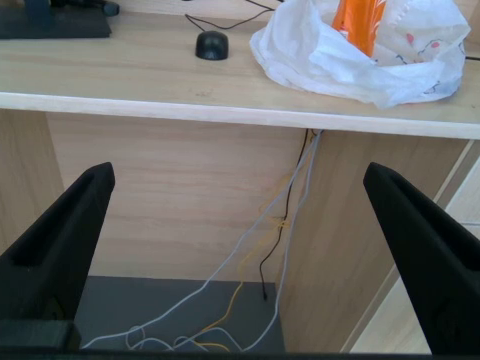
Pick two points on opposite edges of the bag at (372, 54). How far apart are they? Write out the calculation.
Physical span ≈ 28.9 cm
Endpoints: (254, 54), (464, 54)
Span in pixels = 464 - 254 = 210 px
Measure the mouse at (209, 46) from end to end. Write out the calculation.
Physical span ≈ 4.9 cm
Endpoints: (196, 46), (228, 46)
Span in pixels = 228 - 196 = 32 px
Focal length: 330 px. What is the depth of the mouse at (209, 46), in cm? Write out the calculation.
Distance = focal length · physical span / span in pixels = 330 · 4.9 / 32 = 50.5 cm
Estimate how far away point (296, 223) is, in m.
1.04
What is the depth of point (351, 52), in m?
0.32
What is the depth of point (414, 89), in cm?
33.6
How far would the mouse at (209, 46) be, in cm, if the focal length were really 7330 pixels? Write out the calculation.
Distance = focal length · physical span / span in pixels = 7330 · 4.9 / 32 = 1122.4 cm
